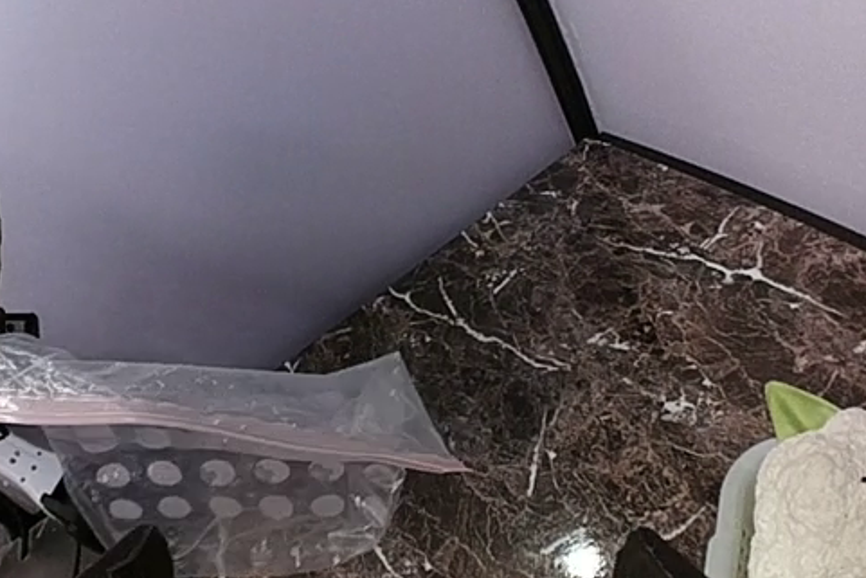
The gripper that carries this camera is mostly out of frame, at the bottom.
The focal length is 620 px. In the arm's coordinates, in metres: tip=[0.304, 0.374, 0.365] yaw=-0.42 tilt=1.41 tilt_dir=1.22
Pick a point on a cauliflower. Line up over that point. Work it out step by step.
Cauliflower: pixel (859, 557)
Where the gripper would land: below the image
Offset right in the image ≈ 0.115 m
Offset up in the image ≈ 0.021 m
Image right, in the arm's axes = (cos(yaw), sin(yaw)) = (cos(-0.42), sin(-0.42)) = (0.913, -0.408)
Image up, in the arm's axes = (-sin(yaw), cos(yaw)) = (0.408, 0.913)
Move = offset right · image right + offset up · image up = 0.115 · (0.913, -0.408) + 0.021 · (0.408, 0.913) = (0.114, -0.028) m
Target = tip + move = (0.304, 0.374) + (0.114, -0.028) = (0.418, 0.346) m
Length of the move = √(0.114² + (-0.028)²) = 0.117 m
Lined up before the move (within 0.02 m)? 0.117 ≥ 0.02, so no
